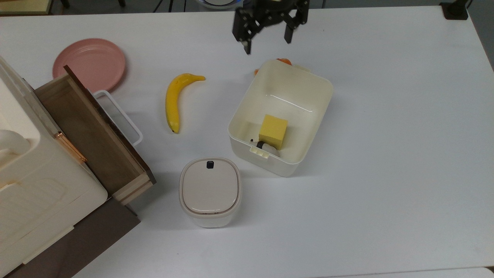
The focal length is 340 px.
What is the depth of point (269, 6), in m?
0.59
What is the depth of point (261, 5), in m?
0.60
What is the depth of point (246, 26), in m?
0.66
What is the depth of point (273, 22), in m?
0.66
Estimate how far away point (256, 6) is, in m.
0.61
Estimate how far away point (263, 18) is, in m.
0.64
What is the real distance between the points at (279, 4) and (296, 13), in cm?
10.9
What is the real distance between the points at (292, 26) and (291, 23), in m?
0.01
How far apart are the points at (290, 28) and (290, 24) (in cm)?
1.6
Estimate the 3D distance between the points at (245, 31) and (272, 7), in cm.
8.7
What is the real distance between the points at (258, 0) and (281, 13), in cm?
5.7
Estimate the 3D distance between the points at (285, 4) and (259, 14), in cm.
5.4
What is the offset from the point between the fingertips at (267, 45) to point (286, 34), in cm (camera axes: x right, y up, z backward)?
4.0, 2.2, 0.0
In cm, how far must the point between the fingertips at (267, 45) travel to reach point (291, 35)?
5.2
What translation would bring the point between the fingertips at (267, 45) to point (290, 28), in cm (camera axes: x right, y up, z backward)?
4.5, 2.7, 2.4
